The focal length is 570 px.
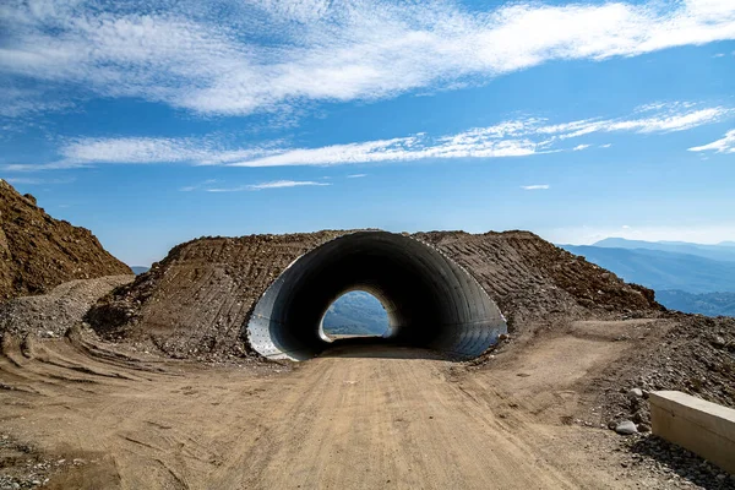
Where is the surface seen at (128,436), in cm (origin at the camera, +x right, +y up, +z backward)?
(-298, -239, -704)

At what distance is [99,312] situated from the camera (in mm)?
16125

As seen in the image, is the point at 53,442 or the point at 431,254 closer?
the point at 53,442

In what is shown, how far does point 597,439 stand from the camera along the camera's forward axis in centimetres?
662

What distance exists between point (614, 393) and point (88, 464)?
683 cm

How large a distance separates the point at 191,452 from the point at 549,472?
3.89m

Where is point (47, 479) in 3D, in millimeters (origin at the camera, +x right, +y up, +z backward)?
(-3144, -2302, -5547)

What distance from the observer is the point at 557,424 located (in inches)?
288

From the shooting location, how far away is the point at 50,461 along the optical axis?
6078 mm

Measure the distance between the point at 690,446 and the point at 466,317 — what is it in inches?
451

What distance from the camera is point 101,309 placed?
53.5 feet

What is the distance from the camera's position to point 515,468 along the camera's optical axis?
5.62m

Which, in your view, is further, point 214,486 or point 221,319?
point 221,319

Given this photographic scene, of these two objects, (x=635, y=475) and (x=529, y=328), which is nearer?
(x=635, y=475)

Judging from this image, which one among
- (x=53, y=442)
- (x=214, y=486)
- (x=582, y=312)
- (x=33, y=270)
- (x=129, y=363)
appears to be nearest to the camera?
(x=214, y=486)

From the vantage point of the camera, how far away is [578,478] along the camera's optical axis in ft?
17.4

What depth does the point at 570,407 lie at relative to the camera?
798 centimetres

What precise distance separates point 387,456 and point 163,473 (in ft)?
7.61

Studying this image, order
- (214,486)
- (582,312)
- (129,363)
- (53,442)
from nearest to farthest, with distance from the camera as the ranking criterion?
(214,486), (53,442), (129,363), (582,312)

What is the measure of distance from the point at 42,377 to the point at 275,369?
4.55 meters

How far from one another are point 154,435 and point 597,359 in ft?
24.5

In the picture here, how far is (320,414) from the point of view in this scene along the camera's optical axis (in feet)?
26.5

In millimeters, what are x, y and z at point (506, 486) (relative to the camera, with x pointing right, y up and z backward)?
(1264, -2199, -5137)
